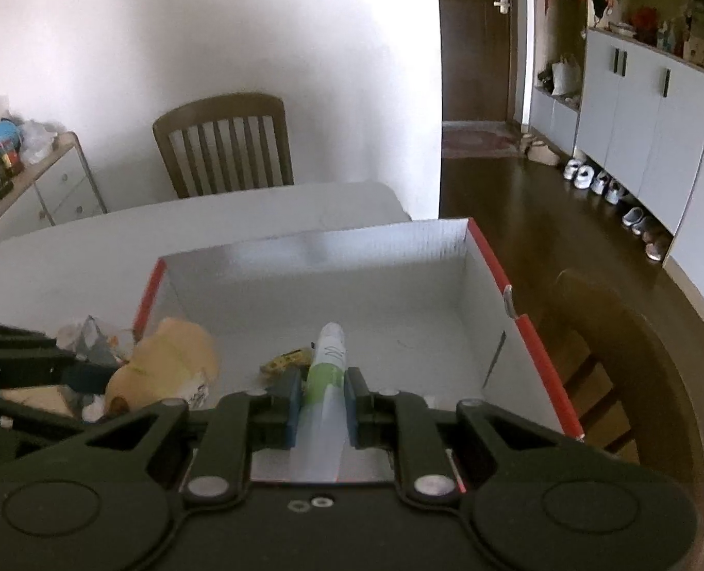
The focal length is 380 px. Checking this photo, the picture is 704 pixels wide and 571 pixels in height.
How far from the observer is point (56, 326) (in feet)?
1.32

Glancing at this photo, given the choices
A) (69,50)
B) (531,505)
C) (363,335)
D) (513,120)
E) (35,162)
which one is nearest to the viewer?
(531,505)

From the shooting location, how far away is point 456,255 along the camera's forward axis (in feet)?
1.11

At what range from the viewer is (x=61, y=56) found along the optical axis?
0.83 m

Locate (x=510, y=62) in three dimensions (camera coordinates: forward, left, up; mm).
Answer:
(2394, -1247, 1697)

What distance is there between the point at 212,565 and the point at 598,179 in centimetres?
248.8

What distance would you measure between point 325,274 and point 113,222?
473 millimetres

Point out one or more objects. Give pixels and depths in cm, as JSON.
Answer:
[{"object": "open red box", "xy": [537, 362], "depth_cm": 20.9}]

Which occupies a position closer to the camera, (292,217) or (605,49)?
(292,217)

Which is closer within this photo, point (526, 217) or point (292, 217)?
point (292, 217)

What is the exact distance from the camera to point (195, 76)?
1000mm

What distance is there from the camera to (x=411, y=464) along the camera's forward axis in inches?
2.56

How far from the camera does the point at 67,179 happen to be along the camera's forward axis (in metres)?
1.00

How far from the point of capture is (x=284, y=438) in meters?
0.10

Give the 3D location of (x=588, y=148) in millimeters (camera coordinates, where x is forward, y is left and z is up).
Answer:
(1913, -1458, 830)

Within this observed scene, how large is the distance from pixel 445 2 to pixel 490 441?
291.3cm

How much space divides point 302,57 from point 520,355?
43.23 inches

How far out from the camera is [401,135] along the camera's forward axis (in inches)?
47.99
